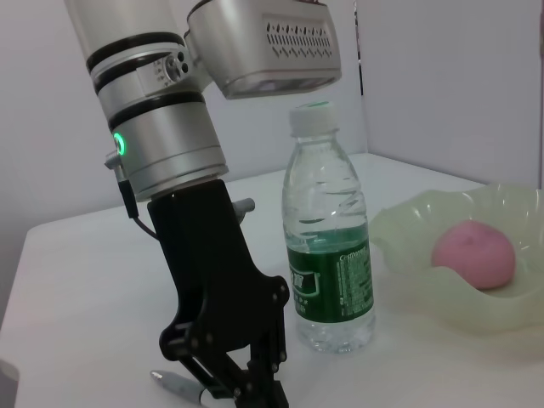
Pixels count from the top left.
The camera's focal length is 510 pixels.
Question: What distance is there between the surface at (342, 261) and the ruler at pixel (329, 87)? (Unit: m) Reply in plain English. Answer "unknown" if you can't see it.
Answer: unknown

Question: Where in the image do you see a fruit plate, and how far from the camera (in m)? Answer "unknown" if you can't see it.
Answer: (408, 234), 0.485 m

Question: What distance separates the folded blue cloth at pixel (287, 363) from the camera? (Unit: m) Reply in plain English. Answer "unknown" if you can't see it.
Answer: unknown

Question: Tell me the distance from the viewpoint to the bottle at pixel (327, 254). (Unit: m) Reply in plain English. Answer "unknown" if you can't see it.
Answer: Looks like 0.347 m.

